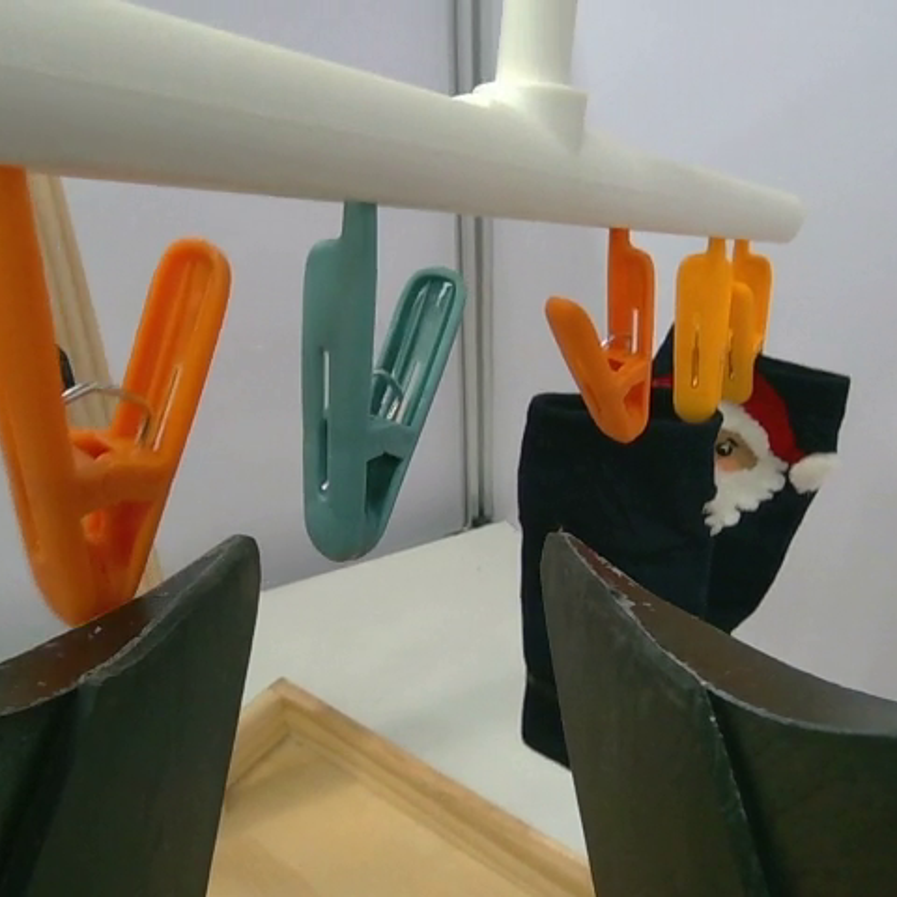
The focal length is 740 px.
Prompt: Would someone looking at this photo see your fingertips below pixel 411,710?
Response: No.

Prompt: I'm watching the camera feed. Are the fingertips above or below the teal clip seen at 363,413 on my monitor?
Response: Below.

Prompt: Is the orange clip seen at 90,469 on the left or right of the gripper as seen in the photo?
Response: Left.

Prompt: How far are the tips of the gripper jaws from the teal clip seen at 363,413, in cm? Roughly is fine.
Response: 3 centimeters.

